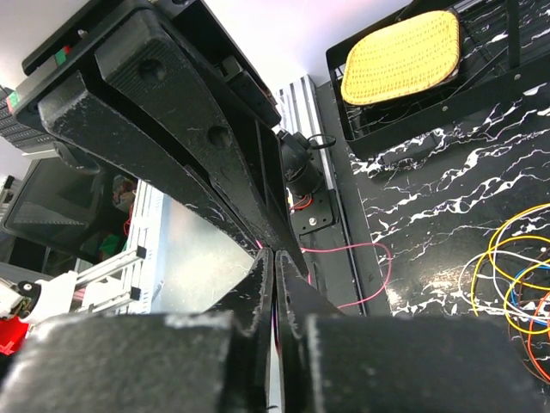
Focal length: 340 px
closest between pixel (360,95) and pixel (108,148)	pixel (108,148)
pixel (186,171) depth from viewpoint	0.13 m
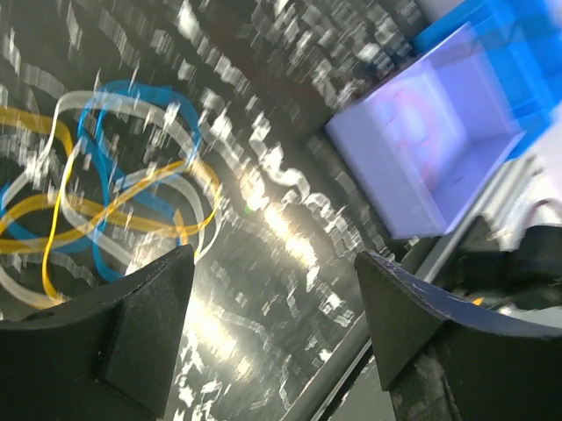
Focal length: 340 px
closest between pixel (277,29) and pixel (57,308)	pixel (57,308)
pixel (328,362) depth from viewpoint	0.36 m
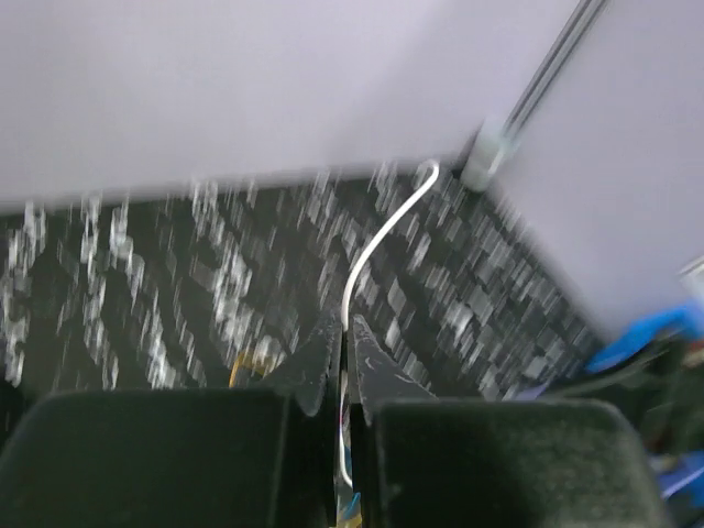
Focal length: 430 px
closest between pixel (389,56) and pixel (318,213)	pixel (389,56)
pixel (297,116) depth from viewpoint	0.68 m
